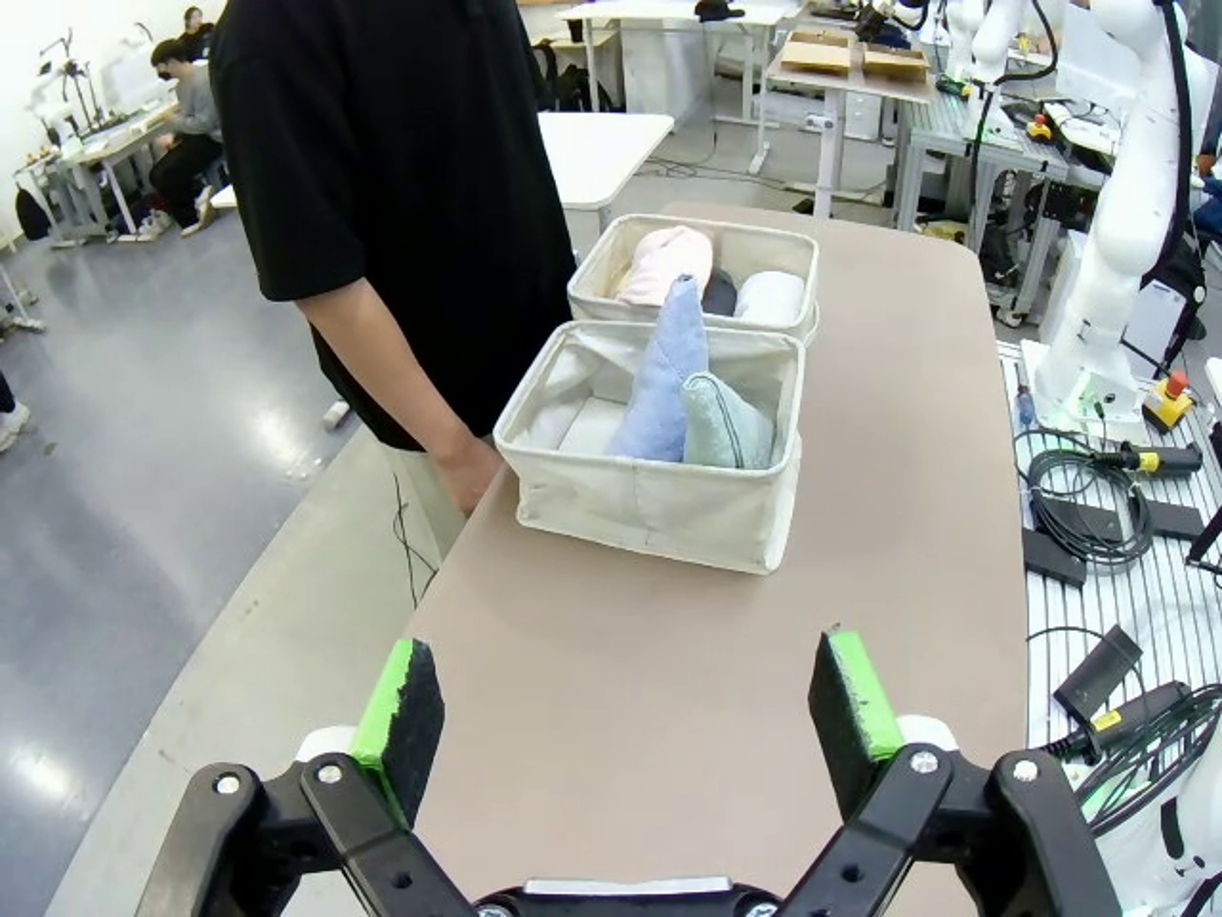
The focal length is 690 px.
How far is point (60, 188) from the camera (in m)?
3.498
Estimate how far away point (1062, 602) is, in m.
0.759
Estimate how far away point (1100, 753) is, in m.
0.591
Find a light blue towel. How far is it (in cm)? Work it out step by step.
Pixel: (732, 434)
Endpoints: (728, 386), (728, 467)
Span in the image = 467 − 386 = 81 px
Physical span ≈ 7.0 cm
Depth = focal length × physical span ÷ span in the image = 690 × 7.0 ÷ 81 = 59.6 cm
